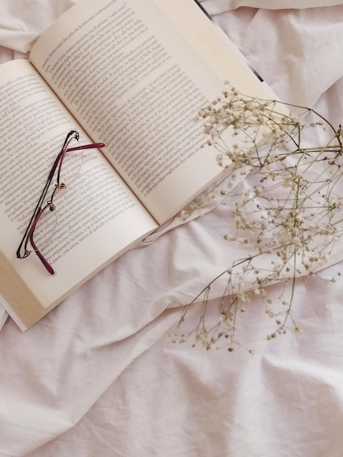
1. Tell me the distance from the viewpoint to the eyeglasses at <50, 203>. Roughly is fine. Answer in a sentence.
The distance from the camera to the eyeglasses at <50, 203> is 773mm.
2. I'd like the distance from the camera to pixel <5, 4>. Roughly is fine. Answer in a sentence.
Pixel <5, 4> appears at a camera distance of 827mm.
3. Depth reading at pixel <212, 93>? Roughly is fine. Answer in a sentence.
In this image, the depth of pixel <212, 93> is roughly 792mm.
4. does pixel <168, 319> exceed 470mm in distance from the camera
yes
5. How far does pixel <166, 366> lie from the point of view of this shot? Roughly is fine. Answer in a sentence.
In camera coordinates, pixel <166, 366> has a depth of 810mm.
